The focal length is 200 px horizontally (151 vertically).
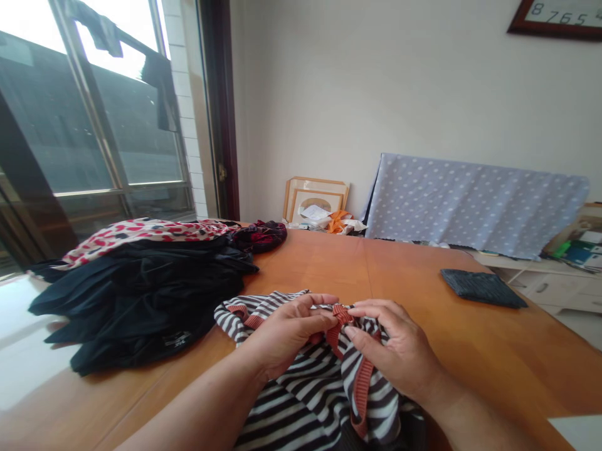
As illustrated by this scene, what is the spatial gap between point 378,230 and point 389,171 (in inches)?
20.61

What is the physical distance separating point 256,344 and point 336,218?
1.218 metres

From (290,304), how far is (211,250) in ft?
1.061

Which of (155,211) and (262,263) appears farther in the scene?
(155,211)

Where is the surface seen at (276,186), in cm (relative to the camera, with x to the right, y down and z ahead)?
(-18.5, -40.8, 166.9)

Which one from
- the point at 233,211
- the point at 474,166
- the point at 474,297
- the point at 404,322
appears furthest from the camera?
the point at 233,211

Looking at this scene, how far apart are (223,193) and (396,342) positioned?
1.487 metres

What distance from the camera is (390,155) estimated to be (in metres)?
1.149

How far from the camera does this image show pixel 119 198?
2486 mm

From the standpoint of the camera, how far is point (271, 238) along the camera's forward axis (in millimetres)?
715

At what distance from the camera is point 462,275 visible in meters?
0.528

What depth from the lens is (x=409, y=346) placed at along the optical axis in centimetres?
20.4

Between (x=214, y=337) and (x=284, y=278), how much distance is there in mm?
209

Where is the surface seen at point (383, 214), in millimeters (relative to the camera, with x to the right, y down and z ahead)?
(575, -101, 1321)

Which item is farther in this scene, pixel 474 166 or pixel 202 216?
pixel 202 216

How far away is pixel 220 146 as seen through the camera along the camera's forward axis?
1320 millimetres

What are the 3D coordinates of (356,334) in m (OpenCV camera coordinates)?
(0.070, 0.182, 0.236)

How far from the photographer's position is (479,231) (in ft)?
4.058

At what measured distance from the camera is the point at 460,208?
3.930 feet

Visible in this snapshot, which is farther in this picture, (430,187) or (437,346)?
(430,187)

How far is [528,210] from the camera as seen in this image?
112.0 cm

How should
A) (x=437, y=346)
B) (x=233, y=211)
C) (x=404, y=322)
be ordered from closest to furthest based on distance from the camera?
1. (x=404, y=322)
2. (x=437, y=346)
3. (x=233, y=211)

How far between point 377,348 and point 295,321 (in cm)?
10.4
